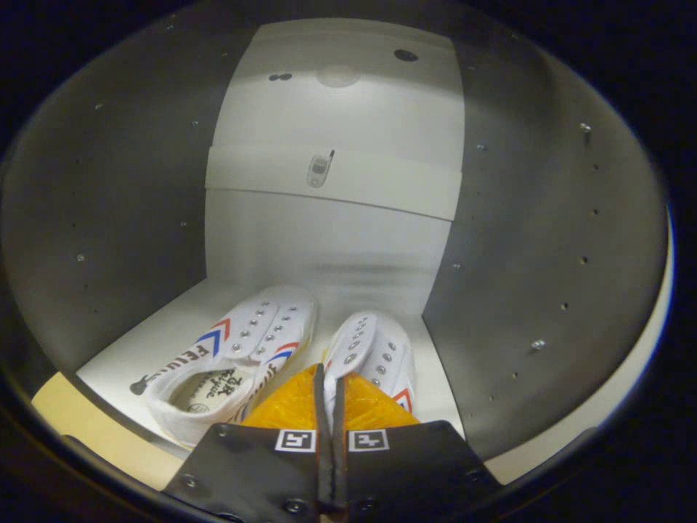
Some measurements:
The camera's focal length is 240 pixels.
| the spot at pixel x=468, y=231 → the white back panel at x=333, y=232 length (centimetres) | 16.3 |
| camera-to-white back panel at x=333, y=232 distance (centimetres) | 30.0 |
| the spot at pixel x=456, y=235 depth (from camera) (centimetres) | 26.3 |
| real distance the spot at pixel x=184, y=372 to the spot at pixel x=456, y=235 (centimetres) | 30.8 |
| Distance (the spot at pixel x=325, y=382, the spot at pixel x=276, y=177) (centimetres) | 26.9 |
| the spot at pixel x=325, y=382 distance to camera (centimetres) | 11.6 |
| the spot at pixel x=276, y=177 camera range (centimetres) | 27.7 |
